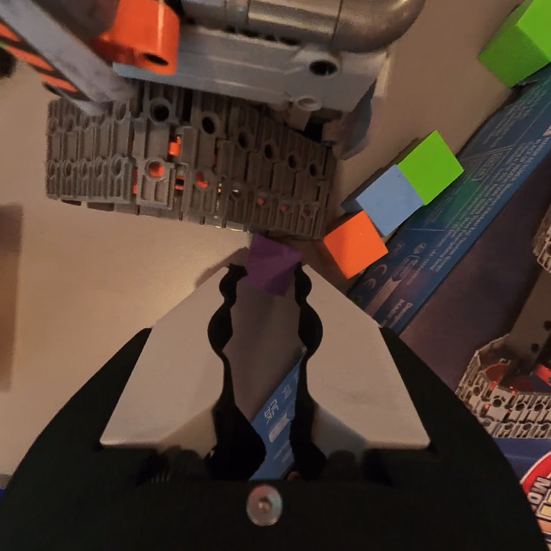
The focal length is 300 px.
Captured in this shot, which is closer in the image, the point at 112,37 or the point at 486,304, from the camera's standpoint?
the point at 112,37

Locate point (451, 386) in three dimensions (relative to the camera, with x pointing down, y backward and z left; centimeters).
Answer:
(4.7, -12.4, -7.4)

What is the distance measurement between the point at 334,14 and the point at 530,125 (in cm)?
13.0

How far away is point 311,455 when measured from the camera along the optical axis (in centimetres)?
12.1

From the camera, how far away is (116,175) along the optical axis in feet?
0.32

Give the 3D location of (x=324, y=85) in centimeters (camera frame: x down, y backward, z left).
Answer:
(-4.4, -7.5, -1.1)

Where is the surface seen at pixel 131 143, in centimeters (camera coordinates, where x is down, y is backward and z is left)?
(-4.1, -9.5, 4.5)

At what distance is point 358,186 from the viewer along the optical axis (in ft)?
0.58

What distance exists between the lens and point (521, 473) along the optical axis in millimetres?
131

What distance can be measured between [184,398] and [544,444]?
0.16m

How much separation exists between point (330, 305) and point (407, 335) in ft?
0.14

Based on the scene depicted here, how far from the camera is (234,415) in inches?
6.89

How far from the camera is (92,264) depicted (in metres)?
0.17

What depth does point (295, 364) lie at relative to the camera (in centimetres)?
18.1

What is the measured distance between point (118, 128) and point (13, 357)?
15.8 centimetres

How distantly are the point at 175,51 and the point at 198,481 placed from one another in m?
0.08

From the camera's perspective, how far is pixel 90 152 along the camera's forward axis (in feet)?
0.35

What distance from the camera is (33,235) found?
0.533ft
